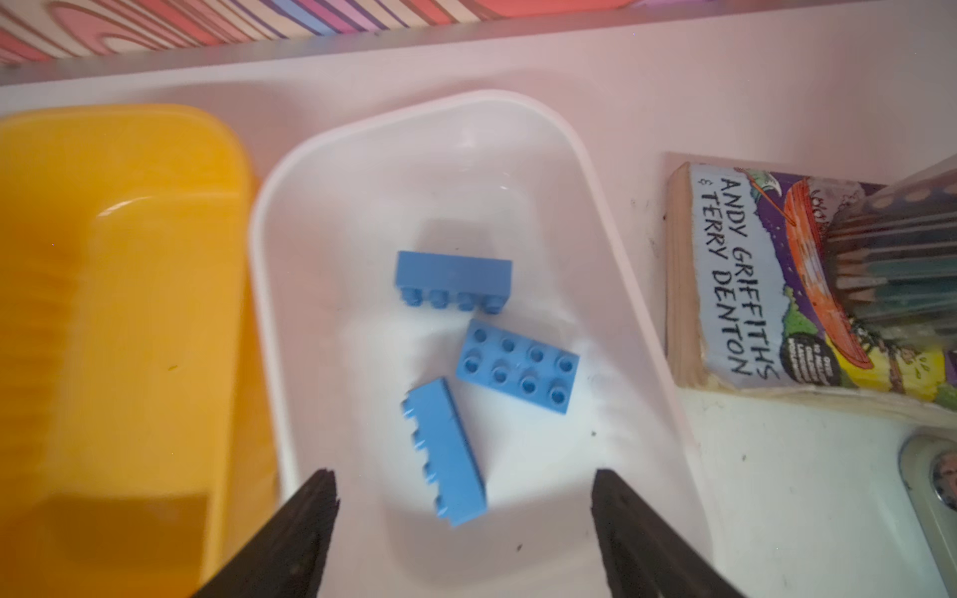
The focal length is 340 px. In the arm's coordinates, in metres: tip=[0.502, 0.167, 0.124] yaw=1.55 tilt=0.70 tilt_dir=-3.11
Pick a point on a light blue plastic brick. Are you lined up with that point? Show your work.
Light blue plastic brick: pixel (450, 468)
Spot straight below the gripper: (462, 442)
Gap right in the image ≈ -0.007 m
Gap up in the image ≈ -0.010 m
Image right, in the arm's axes = (cos(yaw), sin(yaw)) = (cos(1.55), sin(1.55)) = (0.021, 1.000)
Image up, in the arm's axes = (-sin(yaw), cos(yaw)) = (-1.000, 0.021)
Move = gap right × image right + gap up × image up = -0.007 × (0.021, 1.000) + (-0.010) × (-1.000, 0.021) = (0.010, -0.007) m
Goal = tip + move = (0.502, 0.167) + (0.010, -0.007) = (0.512, 0.160) m
Length of the move = √(0.010² + (-0.007)²) = 0.012 m
Lined up (within 0.02 m)? 0.012 < 0.02, so yes
